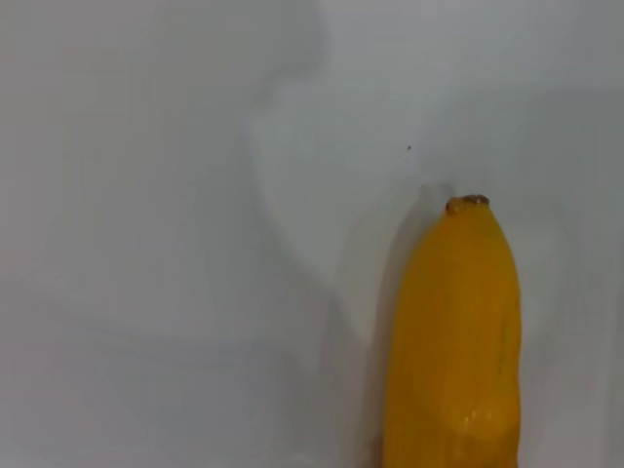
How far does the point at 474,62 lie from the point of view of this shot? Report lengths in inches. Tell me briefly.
From the lens, the point at 474,62 is about 8.7 inches away.

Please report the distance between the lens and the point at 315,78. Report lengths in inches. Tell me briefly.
The point at 315,78 sits 8.0 inches from the camera.

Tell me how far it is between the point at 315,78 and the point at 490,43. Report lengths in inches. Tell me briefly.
As the crow flies, the point at 315,78 to the point at 490,43 is 2.8 inches.

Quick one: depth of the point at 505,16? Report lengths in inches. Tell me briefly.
From the lens, the point at 505,16 is about 8.9 inches away.

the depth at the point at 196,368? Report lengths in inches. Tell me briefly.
In this image, the depth of the point at 196,368 is roughly 7.7 inches.

